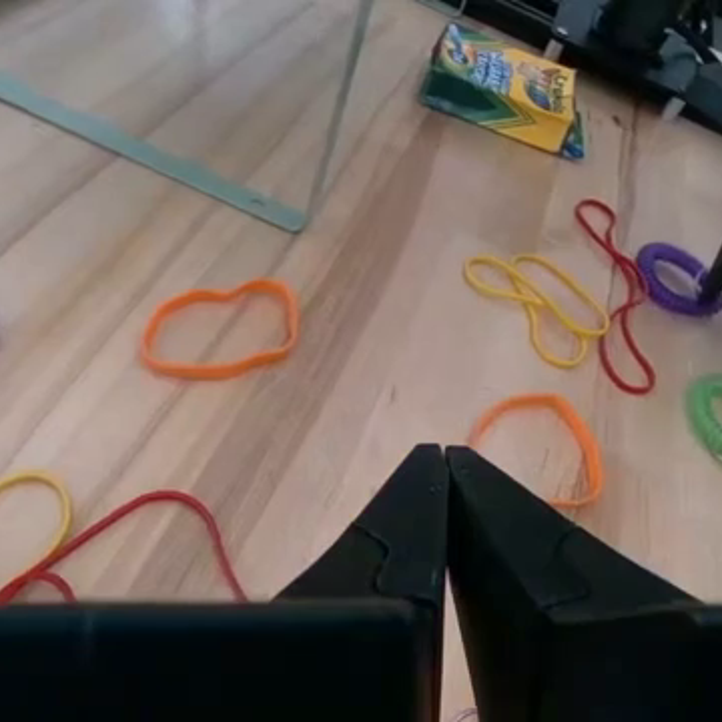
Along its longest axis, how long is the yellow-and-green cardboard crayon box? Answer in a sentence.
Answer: The real-world length of the yellow-and-green cardboard crayon box comes to approximately 10.1 centimetres.
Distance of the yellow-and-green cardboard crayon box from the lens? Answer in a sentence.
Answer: Along the camera's viewing axis, the yellow-and-green cardboard crayon box is 42.7 centimetres out.
